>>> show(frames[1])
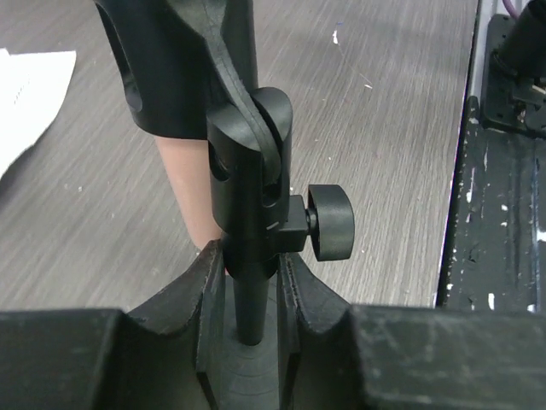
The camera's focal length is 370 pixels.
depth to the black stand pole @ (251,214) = 11.1 centimeters
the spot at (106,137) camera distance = 33.1 centimeters
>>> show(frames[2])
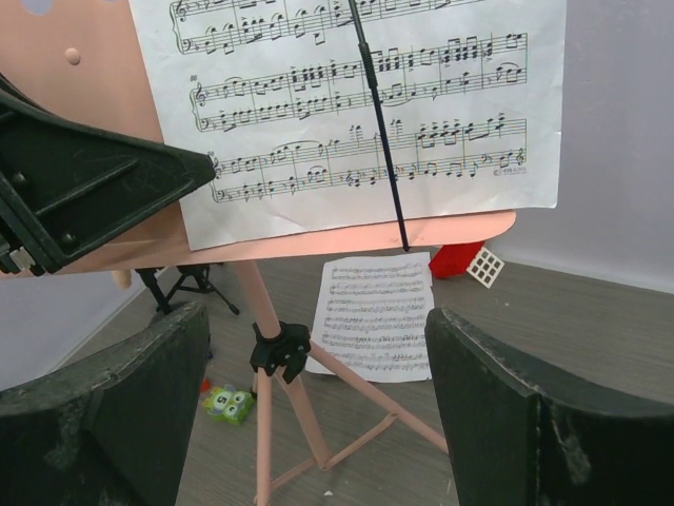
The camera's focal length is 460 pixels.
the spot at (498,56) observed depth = 20.9 centimeters
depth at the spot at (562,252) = 82.0 centimeters
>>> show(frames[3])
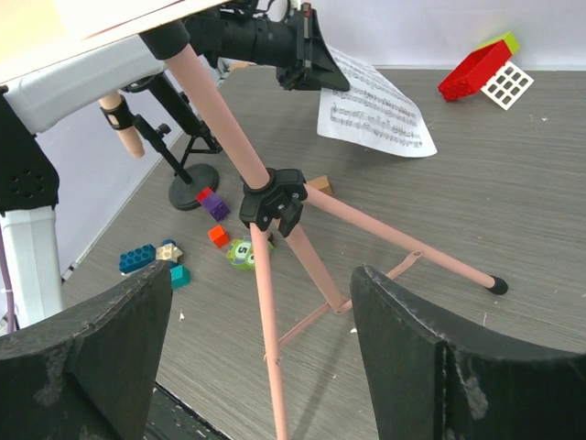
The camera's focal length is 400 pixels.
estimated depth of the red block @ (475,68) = 63.6 centimeters
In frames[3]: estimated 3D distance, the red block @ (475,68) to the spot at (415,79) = 13.2 centimeters
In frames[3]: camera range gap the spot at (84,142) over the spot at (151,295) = 70.0 centimeters
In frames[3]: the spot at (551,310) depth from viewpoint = 45.7 centimeters
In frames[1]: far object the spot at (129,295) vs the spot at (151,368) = The spot at (129,295)
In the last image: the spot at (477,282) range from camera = 46.2 centimeters
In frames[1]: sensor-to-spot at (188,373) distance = 6.8 centimeters
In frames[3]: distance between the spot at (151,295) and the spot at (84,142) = 82.9 centimeters
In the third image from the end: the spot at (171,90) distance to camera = 10.0 centimeters
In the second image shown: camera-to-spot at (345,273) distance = 90.3 centimeters
